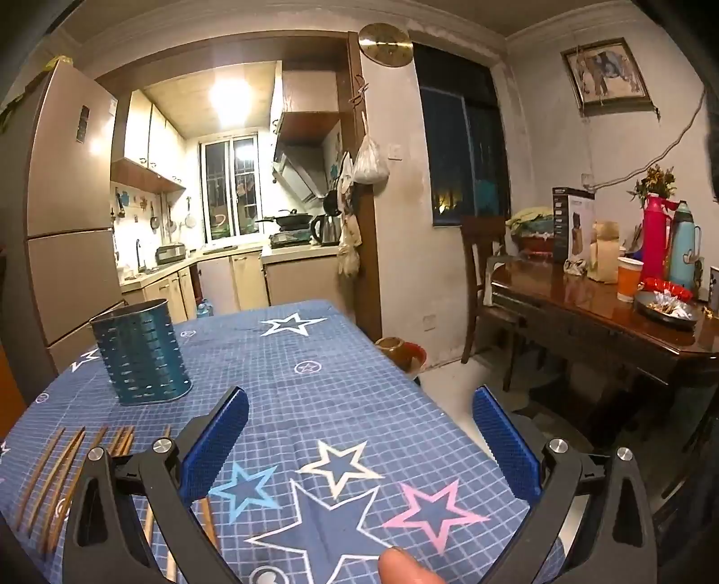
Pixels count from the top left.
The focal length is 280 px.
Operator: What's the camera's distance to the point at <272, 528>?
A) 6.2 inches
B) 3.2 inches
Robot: A
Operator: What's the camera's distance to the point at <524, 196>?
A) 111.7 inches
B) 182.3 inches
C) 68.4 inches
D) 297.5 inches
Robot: C
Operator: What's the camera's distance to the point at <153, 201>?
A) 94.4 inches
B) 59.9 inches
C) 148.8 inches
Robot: A
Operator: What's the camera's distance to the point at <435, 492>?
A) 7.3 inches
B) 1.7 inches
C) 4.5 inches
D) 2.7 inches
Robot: A
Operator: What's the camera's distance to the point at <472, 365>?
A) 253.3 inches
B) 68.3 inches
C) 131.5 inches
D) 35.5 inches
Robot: B
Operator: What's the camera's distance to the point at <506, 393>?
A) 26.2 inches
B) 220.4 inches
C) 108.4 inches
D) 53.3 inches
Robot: D
